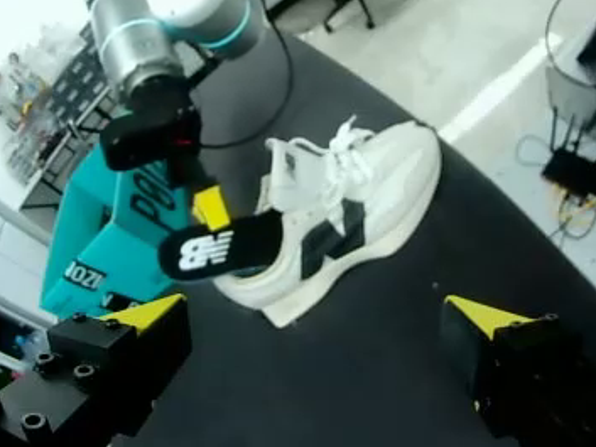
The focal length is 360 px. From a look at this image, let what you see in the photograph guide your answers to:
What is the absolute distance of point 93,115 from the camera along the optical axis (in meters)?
2.830

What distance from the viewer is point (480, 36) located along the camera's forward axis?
1.444 m

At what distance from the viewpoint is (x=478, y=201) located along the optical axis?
0.341 m

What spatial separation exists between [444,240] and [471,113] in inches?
46.45

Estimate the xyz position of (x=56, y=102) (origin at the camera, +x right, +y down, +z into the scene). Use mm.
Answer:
(-2093, -936, 2416)

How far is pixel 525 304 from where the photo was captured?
26.8 cm

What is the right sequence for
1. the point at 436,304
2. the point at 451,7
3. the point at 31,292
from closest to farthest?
the point at 436,304 → the point at 451,7 → the point at 31,292

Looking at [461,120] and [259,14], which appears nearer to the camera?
[259,14]

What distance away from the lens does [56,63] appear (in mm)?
2256

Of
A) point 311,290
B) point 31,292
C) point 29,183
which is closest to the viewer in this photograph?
point 311,290

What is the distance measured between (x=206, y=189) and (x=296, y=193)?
9.1cm

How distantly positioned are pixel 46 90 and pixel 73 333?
3.292 meters

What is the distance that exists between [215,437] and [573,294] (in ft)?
1.386

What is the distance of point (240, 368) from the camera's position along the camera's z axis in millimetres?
418

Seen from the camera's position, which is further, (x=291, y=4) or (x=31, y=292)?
(x=291, y=4)

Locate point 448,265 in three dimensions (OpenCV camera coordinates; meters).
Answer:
(0.148, 0.046, 0.333)

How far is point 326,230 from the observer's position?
0.355 m

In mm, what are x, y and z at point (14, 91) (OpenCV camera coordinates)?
(-2797, -1116, 2477)

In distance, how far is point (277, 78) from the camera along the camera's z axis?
2.353 ft

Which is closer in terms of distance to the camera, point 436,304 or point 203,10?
point 436,304

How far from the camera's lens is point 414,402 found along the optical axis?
0.947 feet

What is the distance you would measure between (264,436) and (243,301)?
6.36 inches

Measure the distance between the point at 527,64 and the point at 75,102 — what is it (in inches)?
125.97
